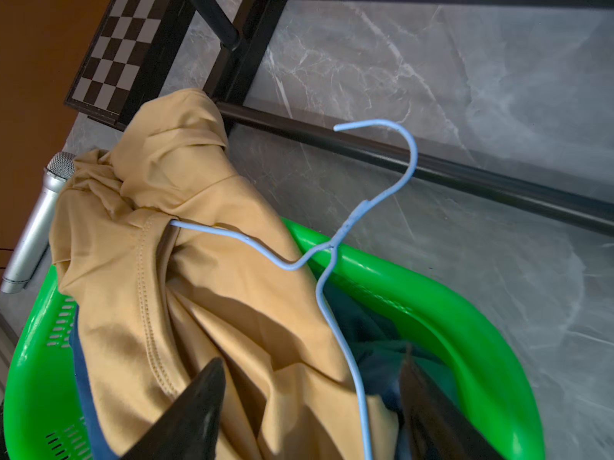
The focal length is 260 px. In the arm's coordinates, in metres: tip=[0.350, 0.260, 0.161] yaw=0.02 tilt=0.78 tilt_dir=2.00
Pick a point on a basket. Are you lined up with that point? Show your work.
Basket: at (433, 317)
Spot straight below the gripper: (343, 349)
Gap right in the picture ≈ 0.045 m
Gap up in the picture ≈ 0.015 m
Picture right, in the arm's axes = (cos(yaw), sin(yaw)) = (cos(0.02), sin(0.02)) = (1.000, 0.020)
Picture up, in the arm's axes = (-sin(yaw), cos(yaw)) = (-0.020, 1.000)
Move = gap right × picture right + gap up × picture up = 0.045 × (1.000, 0.020) + 0.015 × (-0.020, 1.000) = (0.045, 0.016) m
Target = tip + move = (0.350, 0.260) + (0.045, 0.016) = (0.395, 0.276) m
Distance to move = √(0.045² + 0.016²) = 0.048 m
Lined up (within 0.02 m)? 0.048 ≥ 0.02, so no
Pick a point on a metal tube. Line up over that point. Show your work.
Metal tube: at (495, 186)
Spot straight below the gripper: (343, 349)
Gap right in the picture ≈ 0.097 m
Gap up in the picture ≈ 0.098 m
Picture right, in the arm's axes = (cos(yaw), sin(yaw)) = (cos(0.02), sin(0.02)) = (1.000, 0.020)
Picture up, in the arm's axes = (-sin(yaw), cos(yaw)) = (-0.020, 1.000)
Move = gap right × picture right + gap up × picture up = 0.097 × (1.000, 0.020) + 0.098 × (-0.020, 1.000) = (0.095, 0.100) m
Target = tip + move = (0.350, 0.260) + (0.095, 0.100) = (0.445, 0.360) m
Distance to move = √(0.095² + 0.100²) = 0.138 m
Lined up to begin with (within 0.02 m)? 0.138 ≥ 0.02, so no
